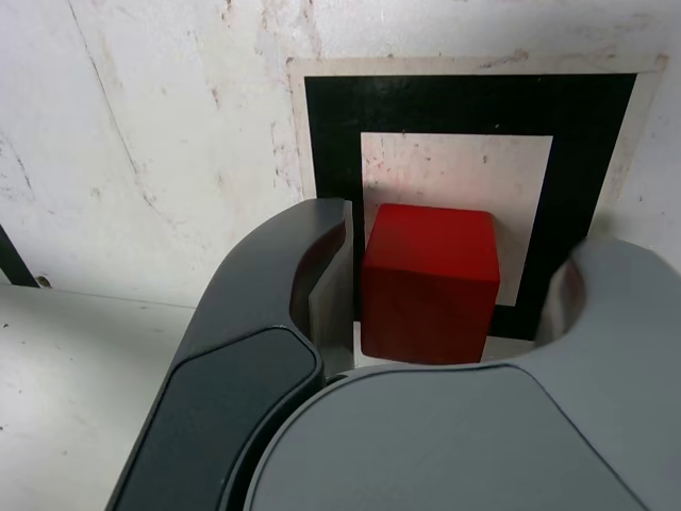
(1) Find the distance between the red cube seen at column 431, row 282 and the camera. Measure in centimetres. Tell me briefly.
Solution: Depth: 11.9 centimeters.
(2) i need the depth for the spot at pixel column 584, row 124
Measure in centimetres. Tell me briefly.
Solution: About 12.4 centimeters.
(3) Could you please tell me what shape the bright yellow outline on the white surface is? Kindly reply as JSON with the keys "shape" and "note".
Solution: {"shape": "square", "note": "The outline is black, not bright yellow."}
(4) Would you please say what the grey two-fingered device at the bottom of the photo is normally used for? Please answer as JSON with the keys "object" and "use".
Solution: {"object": "gripper", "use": "grasping and holding objects"}
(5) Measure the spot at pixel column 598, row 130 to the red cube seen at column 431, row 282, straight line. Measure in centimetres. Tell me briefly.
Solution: Straight line: 6.9 centimeters.
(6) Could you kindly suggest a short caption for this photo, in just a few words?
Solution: Red cube between grey gripper jaws
